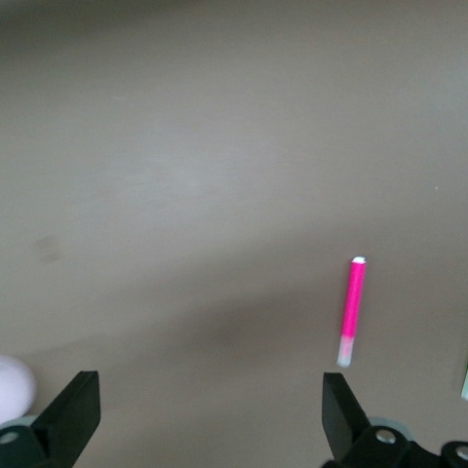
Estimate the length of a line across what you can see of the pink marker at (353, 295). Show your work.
Physical span ~ 13.7 cm
Edge pixels: (343, 367), (359, 257)
Span in pixels = sqrt((359 - 343)**2 + (367 - 257)**2) = 111 px
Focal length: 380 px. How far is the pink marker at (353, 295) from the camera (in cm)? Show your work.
Distance from the camera = focal length * physical span / span in pixels = 380 * 13.7 / 111 = 46.9 cm
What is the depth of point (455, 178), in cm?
45.5
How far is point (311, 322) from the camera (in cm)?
45.5
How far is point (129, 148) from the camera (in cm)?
42.3
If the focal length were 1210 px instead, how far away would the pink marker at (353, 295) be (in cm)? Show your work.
Distance from the camera = focal length * physical span / span in pixels = 1210 * 13.7 / 111 = 149.3 cm
